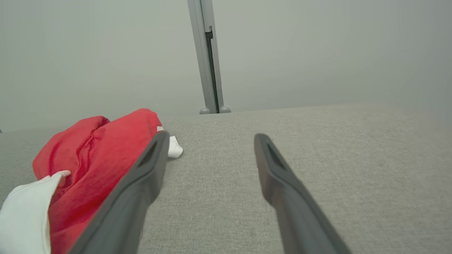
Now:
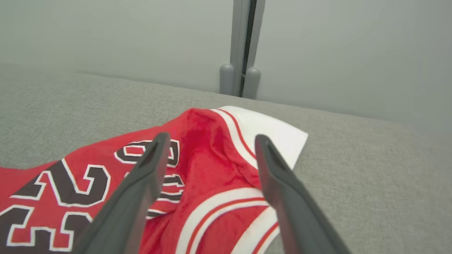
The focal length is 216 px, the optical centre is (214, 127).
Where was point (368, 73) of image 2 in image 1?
[306, 91]
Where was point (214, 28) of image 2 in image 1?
[190, 84]
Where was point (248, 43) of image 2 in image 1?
[216, 90]
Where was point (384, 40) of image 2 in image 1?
[305, 67]
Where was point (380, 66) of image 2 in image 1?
[312, 84]
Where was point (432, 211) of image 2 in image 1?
[334, 131]
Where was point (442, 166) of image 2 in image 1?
[342, 113]
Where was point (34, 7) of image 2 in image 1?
[56, 95]
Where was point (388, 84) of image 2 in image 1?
[323, 96]
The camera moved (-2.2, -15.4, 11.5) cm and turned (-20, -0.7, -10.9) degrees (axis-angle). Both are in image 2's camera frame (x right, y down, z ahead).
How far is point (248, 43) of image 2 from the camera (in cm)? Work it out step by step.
Match in image 1: (216, 90)
Lens distortion: small
With the camera's turn undone = (216, 90) rotated by (20, 0.7, 10.9) degrees = (235, 6)
Shift in y = 6 - 43 = -37 px
Pixels from centre = 6 - 127 = -121 px
Depth = (focal length × move down - pixels from centre × move ahead) / shift = (216 × (-15.4) - (-121) × 11.5) / (-37) = (-3326.4 - (-1391.5)) / (-37) = -1934.9 / (-37) = 52.3 cm
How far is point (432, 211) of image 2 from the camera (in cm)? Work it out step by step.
Match in image 1: (334, 131)
Lens distortion: too large to triangulate
Depth ≈ 20.2 cm
